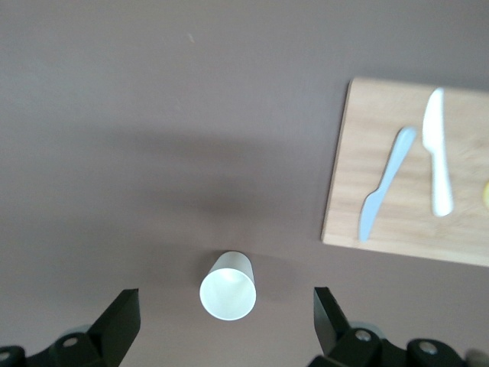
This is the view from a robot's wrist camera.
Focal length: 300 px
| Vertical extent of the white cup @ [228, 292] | 7.1 cm |
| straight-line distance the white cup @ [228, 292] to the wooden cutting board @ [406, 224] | 28.5 cm |
